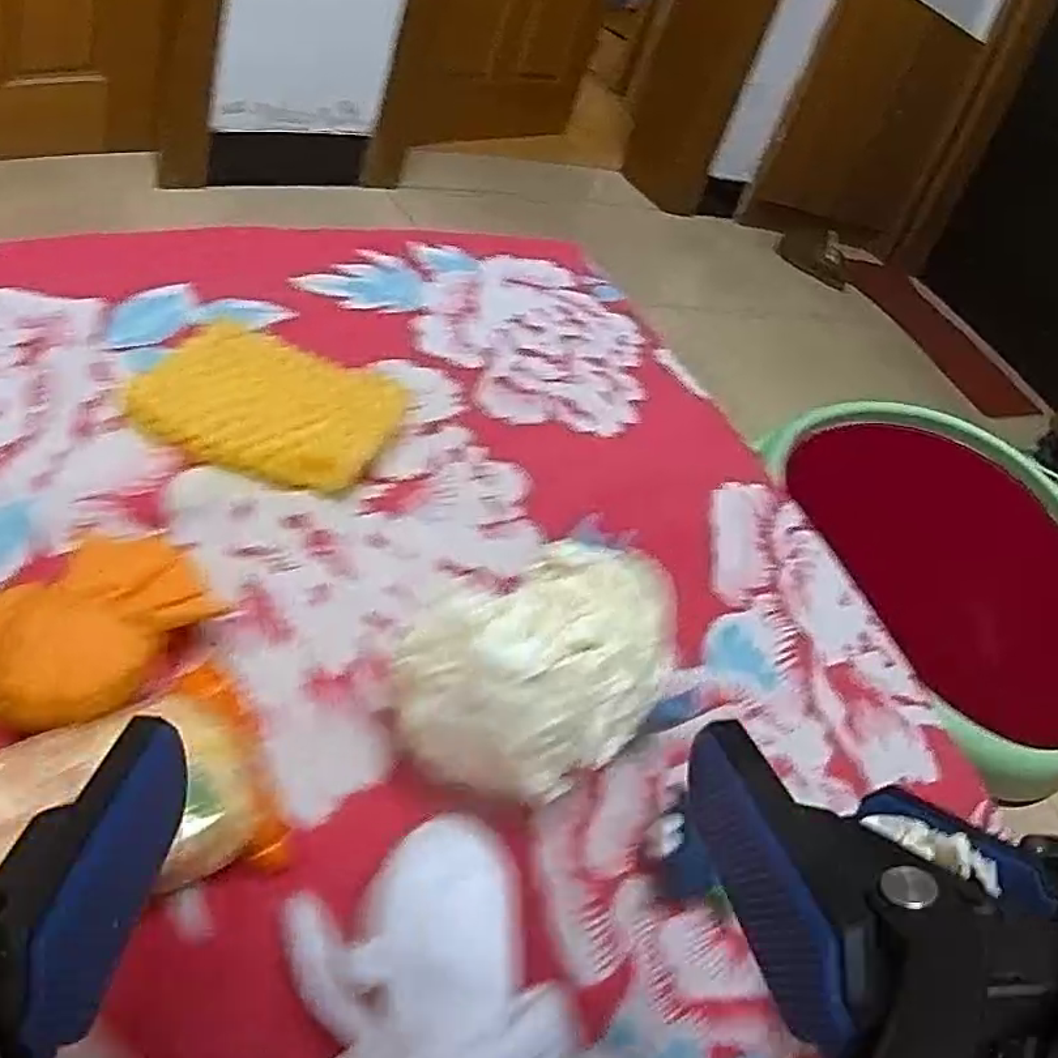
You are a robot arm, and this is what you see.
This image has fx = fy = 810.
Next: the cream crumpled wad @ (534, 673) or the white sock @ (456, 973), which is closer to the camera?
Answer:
The white sock.
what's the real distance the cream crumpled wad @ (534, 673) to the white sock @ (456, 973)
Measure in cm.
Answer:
Around 6.2cm.
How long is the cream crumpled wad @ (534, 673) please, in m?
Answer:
Around 0.069m.
